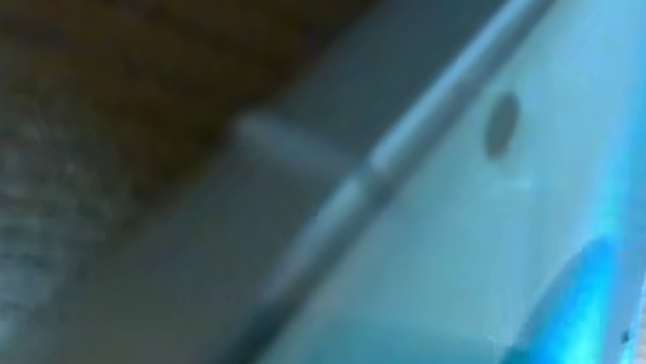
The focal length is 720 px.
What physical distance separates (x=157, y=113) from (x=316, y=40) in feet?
0.044

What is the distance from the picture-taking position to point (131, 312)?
2.58 inches

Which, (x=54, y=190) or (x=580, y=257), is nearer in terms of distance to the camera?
(x=54, y=190)

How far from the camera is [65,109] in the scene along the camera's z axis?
0.183ft

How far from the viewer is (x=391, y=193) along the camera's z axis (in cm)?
6.2

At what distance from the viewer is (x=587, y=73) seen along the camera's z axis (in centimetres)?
6.5

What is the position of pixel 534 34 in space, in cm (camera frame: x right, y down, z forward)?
(1.8, -1.3, 5.9)

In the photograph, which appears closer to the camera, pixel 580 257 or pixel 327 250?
pixel 327 250

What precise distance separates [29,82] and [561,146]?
46 millimetres

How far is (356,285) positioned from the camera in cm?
6.4

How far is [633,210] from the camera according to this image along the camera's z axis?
3.35 inches

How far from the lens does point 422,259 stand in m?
0.067

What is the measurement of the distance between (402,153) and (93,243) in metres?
0.027

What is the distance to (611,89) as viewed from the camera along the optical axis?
2.66 inches

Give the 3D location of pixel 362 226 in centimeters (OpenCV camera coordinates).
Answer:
(0.4, 0.4, 6.2)

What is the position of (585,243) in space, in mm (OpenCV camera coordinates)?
(31, 7, 81)

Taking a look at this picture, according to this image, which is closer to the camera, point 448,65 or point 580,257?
point 448,65

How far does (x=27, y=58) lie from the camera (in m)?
0.052

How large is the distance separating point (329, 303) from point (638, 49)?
1.49 inches

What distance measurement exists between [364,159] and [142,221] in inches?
0.77
